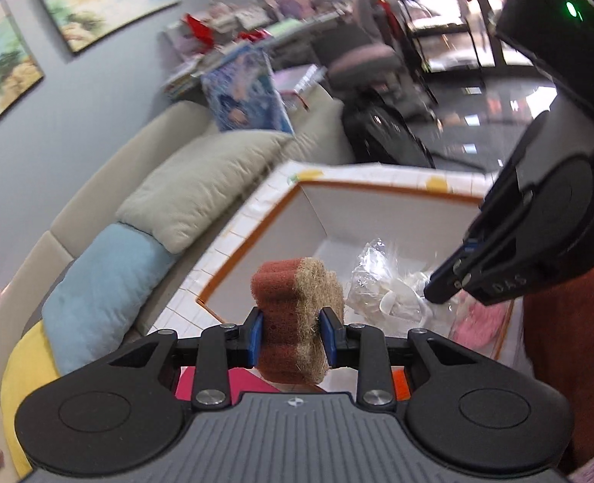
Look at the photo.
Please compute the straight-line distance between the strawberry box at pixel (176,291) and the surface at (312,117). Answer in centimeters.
The camera can't see the strawberry box from here.
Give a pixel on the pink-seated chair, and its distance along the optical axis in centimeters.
(363,60), 123.2 centimeters
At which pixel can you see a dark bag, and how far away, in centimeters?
(386,132), 88.1 centimeters
